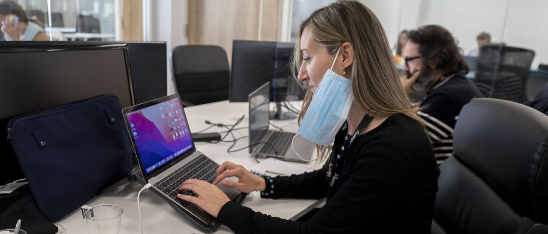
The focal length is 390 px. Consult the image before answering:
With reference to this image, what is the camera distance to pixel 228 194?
1156mm

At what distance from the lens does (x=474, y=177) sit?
3.48 feet

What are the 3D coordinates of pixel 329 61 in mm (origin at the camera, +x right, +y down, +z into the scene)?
(150, -152, 1072)

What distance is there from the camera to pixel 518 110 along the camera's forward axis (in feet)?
3.09

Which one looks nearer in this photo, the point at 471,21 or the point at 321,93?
the point at 321,93

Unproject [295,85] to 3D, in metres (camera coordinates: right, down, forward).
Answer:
(0.12, -0.18, 2.23)

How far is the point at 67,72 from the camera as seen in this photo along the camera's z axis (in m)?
1.15

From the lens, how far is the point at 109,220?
878mm

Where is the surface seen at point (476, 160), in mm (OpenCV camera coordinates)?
(539, 117, 1051)

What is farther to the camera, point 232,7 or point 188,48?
point 232,7

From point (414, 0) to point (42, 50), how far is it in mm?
4244

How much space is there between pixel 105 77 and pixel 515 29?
13.3ft

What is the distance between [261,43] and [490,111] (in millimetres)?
1351

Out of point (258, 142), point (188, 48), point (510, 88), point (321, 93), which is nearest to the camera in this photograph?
point (321, 93)

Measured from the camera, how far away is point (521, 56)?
12.6 feet

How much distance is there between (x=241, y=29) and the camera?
4.12 m

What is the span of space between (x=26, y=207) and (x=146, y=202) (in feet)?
0.97

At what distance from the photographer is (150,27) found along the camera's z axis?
4194mm

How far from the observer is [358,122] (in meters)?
1.10

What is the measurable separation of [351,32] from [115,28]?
137 inches

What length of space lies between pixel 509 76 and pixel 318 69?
3.58m

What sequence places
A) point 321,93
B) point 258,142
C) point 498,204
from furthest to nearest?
point 258,142 → point 321,93 → point 498,204
